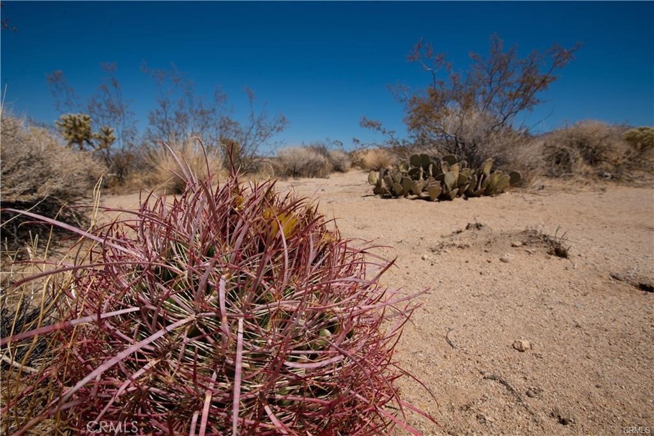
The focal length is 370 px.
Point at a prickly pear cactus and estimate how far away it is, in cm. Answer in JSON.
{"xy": [441, 179], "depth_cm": 383.9}
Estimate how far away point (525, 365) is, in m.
1.446
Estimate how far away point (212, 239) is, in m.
1.086
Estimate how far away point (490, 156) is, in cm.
468.5
